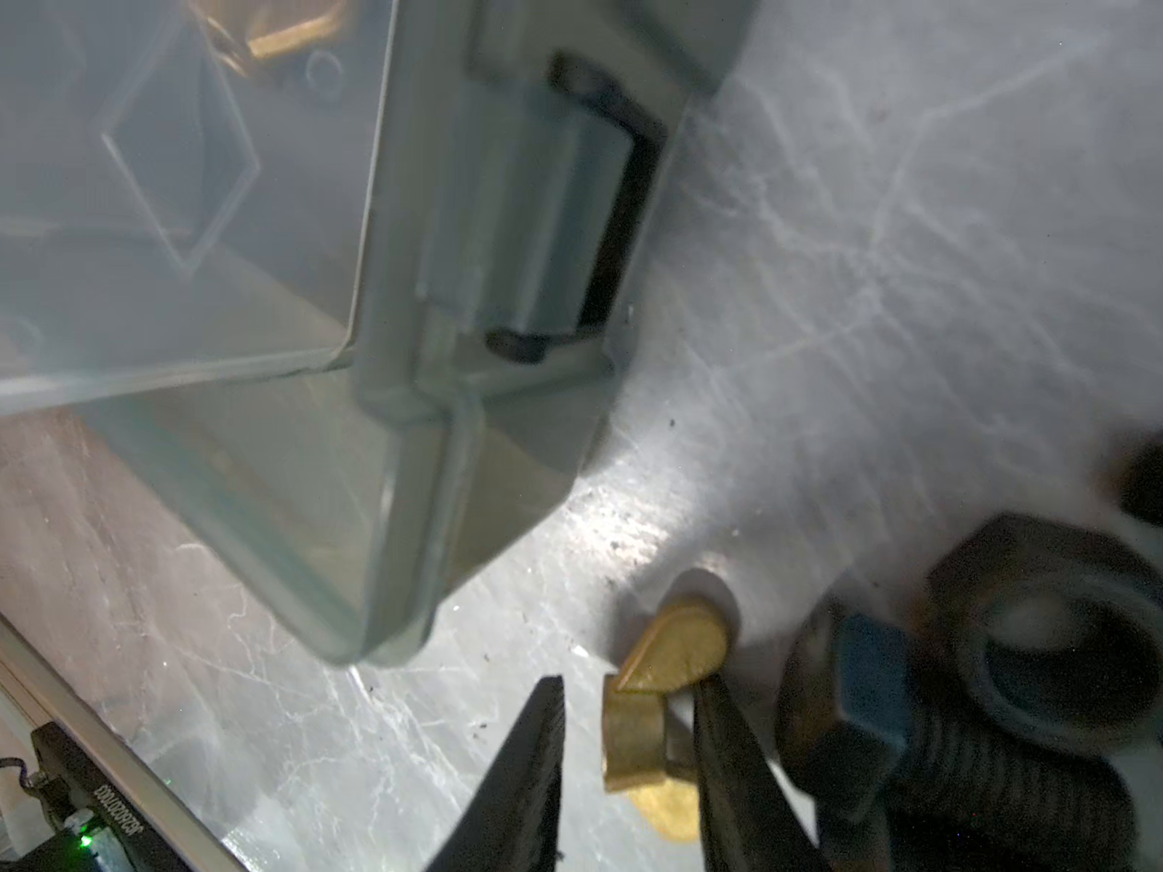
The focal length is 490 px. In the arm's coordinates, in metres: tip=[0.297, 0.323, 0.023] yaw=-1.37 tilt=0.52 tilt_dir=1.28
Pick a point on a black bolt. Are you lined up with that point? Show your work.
Black bolt: pixel (966, 761)
Where the gripper would land: (623, 702)
Gap right in the image: about 0.052 m
Gap up in the image: about 0.016 m (as if seen from straight overhead; perspective puts the point's pixel below the landing spot)
Image right, in the arm's axes = (cos(yaw), sin(yaw)) = (cos(-1.37), sin(-1.37)) = (0.199, -0.980)
Image up, in the arm's axes = (-sin(yaw), cos(yaw)) = (0.980, 0.199)
Move = gap right * image right + gap up * image up = 0.052 * (0.199, -0.980) + 0.016 * (0.980, 0.199) = (0.026, -0.048) m
New position = tip + move = (0.297, 0.323) + (0.026, -0.048) = (0.323, 0.275) m
Length of the move = sqrt(0.026^2 + (-0.048)^2) = 0.055 m
Lined up (within 0.02 m)? 0.055 >= 0.02, so no
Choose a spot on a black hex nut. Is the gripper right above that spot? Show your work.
Black hex nut: pixel (1064, 642)
Where the gripper would land: (623, 702)
Gap right in the image: about 0.065 m
Gap up in the image: about 0.027 m
Image right, in the arm's axes = (cos(yaw), sin(yaw)) = (cos(-1.37), sin(-1.37)) = (0.199, -0.980)
Image up, in the arm's axes = (-sin(yaw), cos(yaw)) = (0.980, 0.199)
Move = gap right * image right + gap up * image up = 0.065 * (0.199, -0.980) + 0.027 * (0.980, 0.199) = (0.039, -0.058) m
New position = tip + move = (0.297, 0.323) + (0.039, -0.058) = (0.336, 0.265) m
Length of the move = sqrt(0.039^2 + (-0.058)^2) = 0.070 m
Lined up (within 0.02 m)? 0.070 >= 0.02, so no
